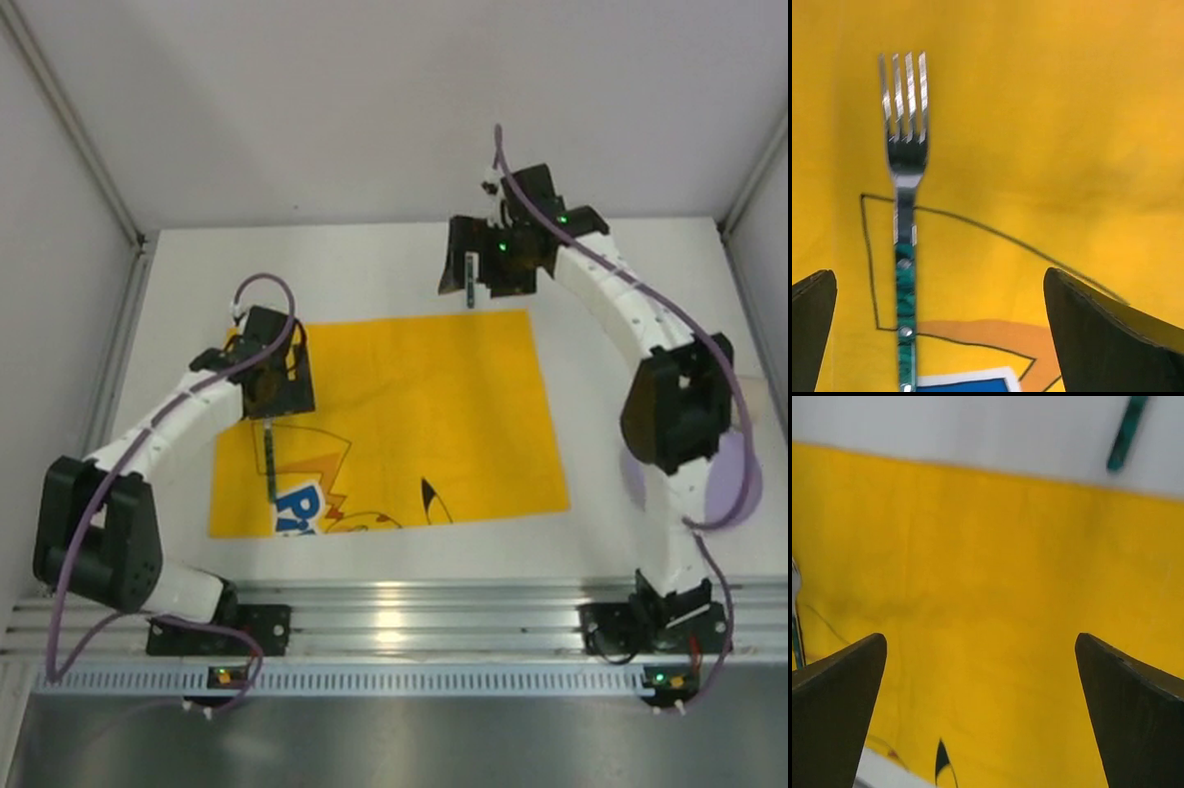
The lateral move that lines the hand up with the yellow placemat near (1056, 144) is 6.2 cm to the right.
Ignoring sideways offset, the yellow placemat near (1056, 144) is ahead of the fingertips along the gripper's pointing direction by 8.3 cm.
